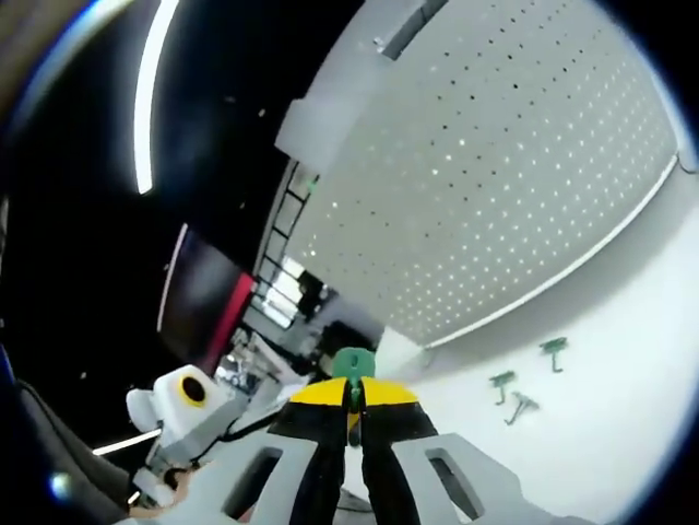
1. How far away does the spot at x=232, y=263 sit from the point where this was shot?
63.8 cm
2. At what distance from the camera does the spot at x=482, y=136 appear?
19.7 cm
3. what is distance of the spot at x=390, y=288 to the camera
40.1 cm
